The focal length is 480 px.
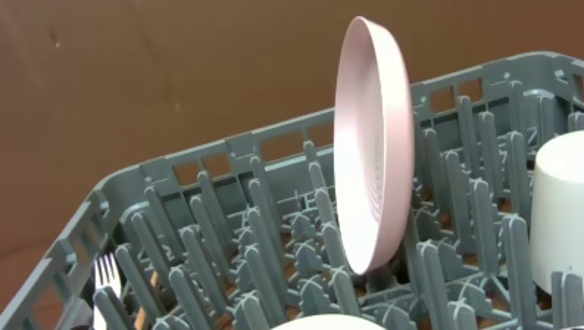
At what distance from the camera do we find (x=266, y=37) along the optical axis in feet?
1.867

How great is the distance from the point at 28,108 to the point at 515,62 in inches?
22.08

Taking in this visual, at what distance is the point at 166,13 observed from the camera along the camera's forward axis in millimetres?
559

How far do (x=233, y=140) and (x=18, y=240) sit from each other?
0.377m

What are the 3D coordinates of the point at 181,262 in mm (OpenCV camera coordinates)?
(-111, 99, 490)

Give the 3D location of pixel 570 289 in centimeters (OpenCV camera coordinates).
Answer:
(14.5, 6.5, 23.6)

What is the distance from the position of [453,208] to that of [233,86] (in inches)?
12.53

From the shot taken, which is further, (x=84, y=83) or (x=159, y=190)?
(x=84, y=83)

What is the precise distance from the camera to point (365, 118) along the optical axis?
0.396 meters

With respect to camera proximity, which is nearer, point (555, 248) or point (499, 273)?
point (555, 248)

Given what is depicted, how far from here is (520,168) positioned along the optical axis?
1.273 feet

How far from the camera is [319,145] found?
52.2 centimetres

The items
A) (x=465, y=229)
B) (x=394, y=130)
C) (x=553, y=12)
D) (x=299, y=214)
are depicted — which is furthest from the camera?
(x=553, y=12)

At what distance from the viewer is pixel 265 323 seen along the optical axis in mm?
354

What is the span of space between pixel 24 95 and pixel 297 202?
1.181ft

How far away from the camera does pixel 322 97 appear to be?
597mm

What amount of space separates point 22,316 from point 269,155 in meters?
0.278

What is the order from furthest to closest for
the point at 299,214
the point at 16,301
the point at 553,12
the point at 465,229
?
the point at 553,12
the point at 299,214
the point at 465,229
the point at 16,301

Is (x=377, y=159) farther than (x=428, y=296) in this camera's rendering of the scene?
Yes

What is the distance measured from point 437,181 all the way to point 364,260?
14.4 centimetres

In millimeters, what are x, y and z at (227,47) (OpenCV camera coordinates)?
(-75, -137, 573)

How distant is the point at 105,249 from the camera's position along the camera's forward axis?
447 mm

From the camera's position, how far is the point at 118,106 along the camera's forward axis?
0.601 m
